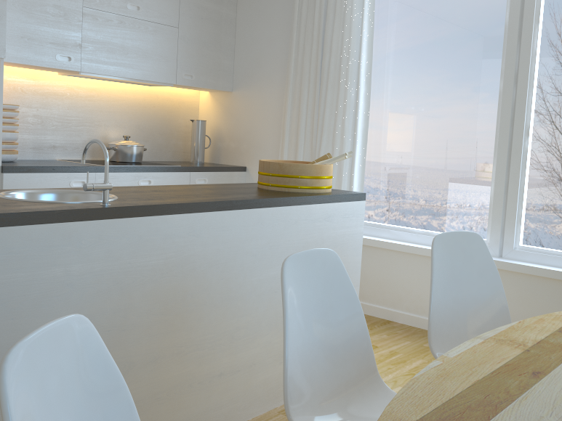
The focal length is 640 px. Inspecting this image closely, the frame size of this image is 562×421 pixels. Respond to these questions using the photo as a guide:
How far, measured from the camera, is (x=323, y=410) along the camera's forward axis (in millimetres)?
1745

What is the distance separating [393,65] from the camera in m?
4.39

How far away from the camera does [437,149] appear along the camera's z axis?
422 centimetres

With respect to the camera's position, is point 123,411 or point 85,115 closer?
point 123,411

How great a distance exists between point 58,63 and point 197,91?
158 cm

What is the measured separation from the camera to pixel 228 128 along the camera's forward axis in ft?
17.4

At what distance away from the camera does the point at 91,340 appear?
3.69ft

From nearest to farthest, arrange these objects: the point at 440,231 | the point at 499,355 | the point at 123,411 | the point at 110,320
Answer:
the point at 123,411
the point at 499,355
the point at 110,320
the point at 440,231

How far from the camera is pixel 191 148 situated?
5280 mm

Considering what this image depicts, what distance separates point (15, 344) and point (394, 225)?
3716mm

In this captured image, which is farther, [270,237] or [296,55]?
[296,55]

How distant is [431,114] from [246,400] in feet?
7.76

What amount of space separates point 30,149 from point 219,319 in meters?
2.51

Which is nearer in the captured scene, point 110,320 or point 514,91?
point 110,320

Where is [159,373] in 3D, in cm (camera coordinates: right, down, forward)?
(-44, 59, 235)

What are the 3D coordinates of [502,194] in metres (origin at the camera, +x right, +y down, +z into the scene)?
(1.36, -0.10, 3.92)

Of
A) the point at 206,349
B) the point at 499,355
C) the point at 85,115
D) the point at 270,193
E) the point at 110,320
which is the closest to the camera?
the point at 499,355

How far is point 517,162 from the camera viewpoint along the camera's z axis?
152 inches

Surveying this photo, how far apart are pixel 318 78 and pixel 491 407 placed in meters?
3.64

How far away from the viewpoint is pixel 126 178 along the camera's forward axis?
14.2ft

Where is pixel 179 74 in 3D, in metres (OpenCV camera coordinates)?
(-0.76, -1.02, 4.82)

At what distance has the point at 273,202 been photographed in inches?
107

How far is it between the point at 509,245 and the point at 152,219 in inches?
98.2
